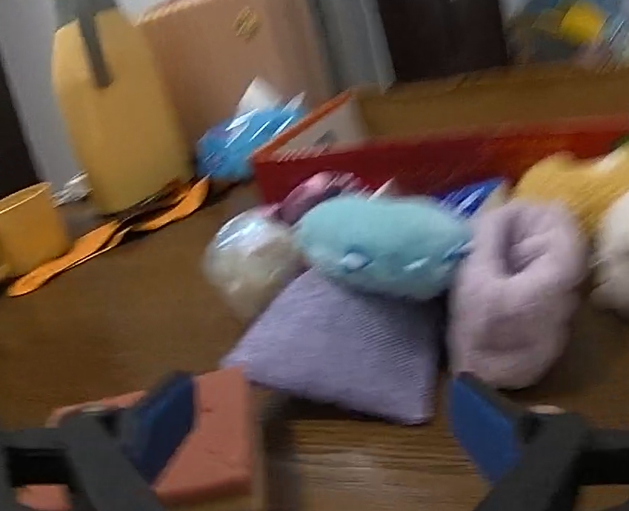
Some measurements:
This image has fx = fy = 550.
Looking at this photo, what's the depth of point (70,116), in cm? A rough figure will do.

Its depth is about 63 centimeters.

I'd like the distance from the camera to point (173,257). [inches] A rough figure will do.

Point (173,257) sits about 19 inches away.

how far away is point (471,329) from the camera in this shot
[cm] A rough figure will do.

22 centimeters or so.

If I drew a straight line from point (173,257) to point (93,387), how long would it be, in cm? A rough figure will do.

Just about 19 centimeters.

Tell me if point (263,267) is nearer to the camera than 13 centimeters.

Nope

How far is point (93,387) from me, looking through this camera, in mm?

Maybe 316 millimeters.

